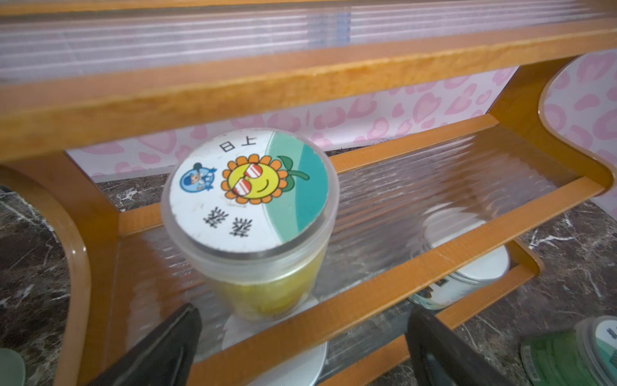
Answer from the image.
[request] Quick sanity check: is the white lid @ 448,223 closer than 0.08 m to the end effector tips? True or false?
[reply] false
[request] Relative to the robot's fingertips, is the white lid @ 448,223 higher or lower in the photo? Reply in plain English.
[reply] The white lid @ 448,223 is higher in the photo.
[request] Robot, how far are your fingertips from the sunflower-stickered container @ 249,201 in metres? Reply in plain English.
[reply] The distance from the fingertips to the sunflower-stickered container is 0.052 m.
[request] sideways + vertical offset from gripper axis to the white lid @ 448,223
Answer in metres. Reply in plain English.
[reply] The alignment correction needed for the white lid @ 448,223 in gripper coordinates is 0.135 m right and 0.025 m down.
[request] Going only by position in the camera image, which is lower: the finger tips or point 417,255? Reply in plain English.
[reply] The finger tips are lower in the camera image.
